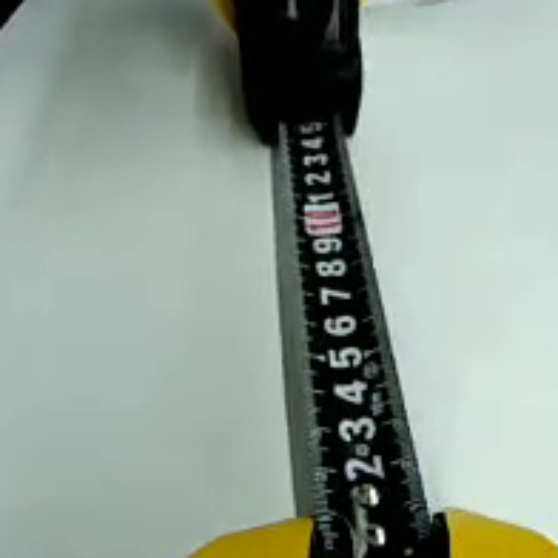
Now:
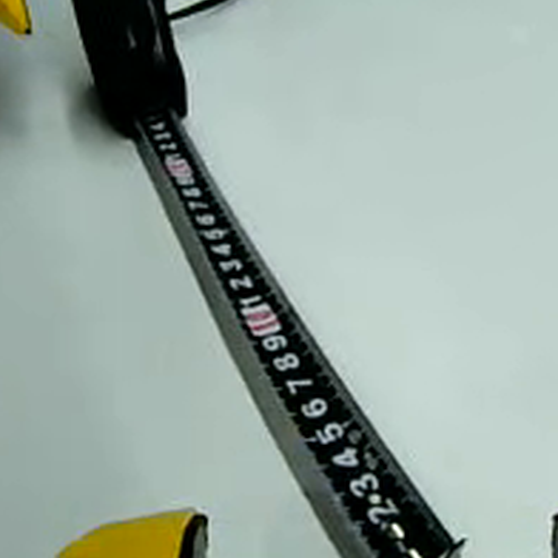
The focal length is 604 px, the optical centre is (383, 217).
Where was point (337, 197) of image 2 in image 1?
[537, 331]
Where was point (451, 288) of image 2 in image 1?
out of view
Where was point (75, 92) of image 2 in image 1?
[223, 56]
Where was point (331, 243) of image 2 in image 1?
[510, 409]
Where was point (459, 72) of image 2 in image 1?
out of view
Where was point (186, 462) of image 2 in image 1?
out of view
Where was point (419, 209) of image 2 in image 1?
out of view
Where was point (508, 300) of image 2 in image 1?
out of view
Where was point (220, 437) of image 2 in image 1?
out of view
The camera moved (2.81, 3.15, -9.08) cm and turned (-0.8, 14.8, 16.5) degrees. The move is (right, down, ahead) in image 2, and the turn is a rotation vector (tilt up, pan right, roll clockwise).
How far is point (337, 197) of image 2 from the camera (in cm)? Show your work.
Match in image 1: (537, 331)
Lens distortion: small
Without the rotation = (537, 331) rotated by (0.8, -14.8, -16.5) degrees = (403, 294)
Shift in y = 294 - 197 = 97 px
Pixels from centre = 294 - 217 = 77 px
Depth = (focal length × move down - pixels from centre × move ahead) / shift = (604 × 3.15 - 77 × (-9.08)) / 97 = (1902.6 - (-699.16)) / 97 = 2601.76 / 97 = 26.8 cm
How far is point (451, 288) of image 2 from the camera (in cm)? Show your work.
Match in image 1: out of view, so can't triangulate
Estimated depth ≈ 23.0 cm
